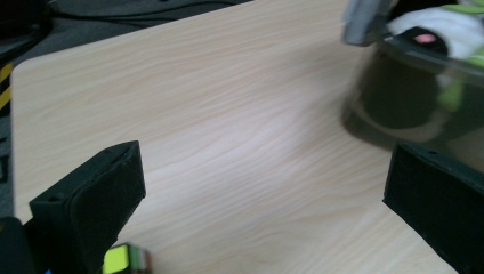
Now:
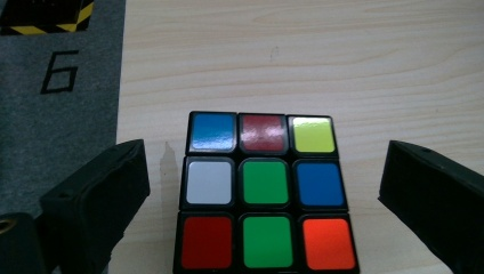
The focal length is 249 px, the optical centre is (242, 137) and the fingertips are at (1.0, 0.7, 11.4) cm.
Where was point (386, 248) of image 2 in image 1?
out of view
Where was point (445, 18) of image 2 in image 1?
[256, 98]
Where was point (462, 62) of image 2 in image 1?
[266, 132]
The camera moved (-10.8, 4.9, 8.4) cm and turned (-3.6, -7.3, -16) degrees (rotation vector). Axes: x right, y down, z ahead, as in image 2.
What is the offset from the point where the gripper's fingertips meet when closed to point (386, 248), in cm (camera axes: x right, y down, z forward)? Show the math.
In image 1: out of view, so can't triangulate
Estimated depth ≈ 13.0 cm
Right of the camera = (x − centre x) × depth / focal length = (386 − 242) × 13.0 / 249 = 7.5 cm
Down from the camera = (y − centre y) × depth / focal length = (248 − 137) × 13.0 / 249 = 5.8 cm
From the fingertips = (right, down, depth) − fingertips = (7.5, 5.8, 13.0) − (1.0, 0.7, 11.4) = (6.5, 5.1, 1.6) cm
Between the fingers? no
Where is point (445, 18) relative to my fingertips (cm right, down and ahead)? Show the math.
In image 1: (256, 98)
Lens distortion: small
With the camera's turn undone = (256, 98) rotated by (3.6, 7.3, 16) degrees = (301, 91)
Parallax in x = 301 − 445 = -144 px
Pixels from centre = 301 − 242 = 59 px
Depth = (focal length × move right − pixels from centre × move ahead) / parallax = (249 × (-10.8) − 59 × 8.4) / (-144) = (-2689.2 − 495.6) / (-144) = -3184.8 / (-144) = 22.1 cm
Right of the camera ≈ 18.3 cm
Down from the camera ≈ -10.7 cm
From the fingertips = (right, down, depth) − fingertips = (18.3, -10.7, 22.1) − (1.0, 0.7, 11.4) = (17.3, -11.4, 10.7) cm
Between the fingers? no
